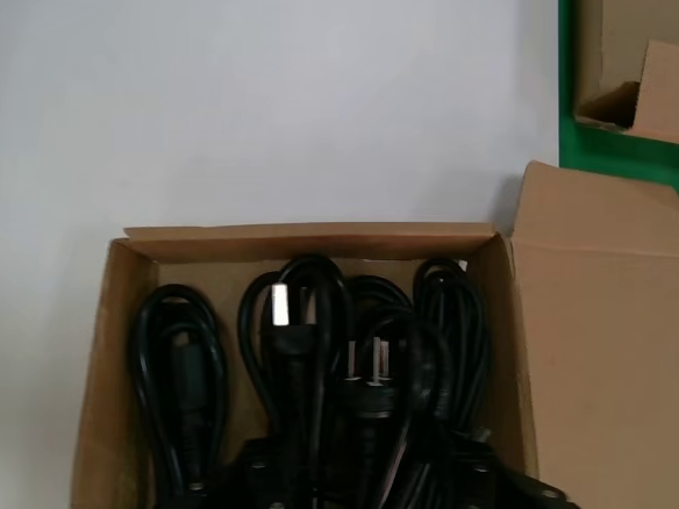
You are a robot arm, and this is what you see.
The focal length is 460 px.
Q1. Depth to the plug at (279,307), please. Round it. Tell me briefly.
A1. It's 23 cm away.

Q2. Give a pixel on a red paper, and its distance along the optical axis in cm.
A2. I can't answer that: there isn't a red paper in the photo.

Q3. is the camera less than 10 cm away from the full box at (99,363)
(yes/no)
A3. no

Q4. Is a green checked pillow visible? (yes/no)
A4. no

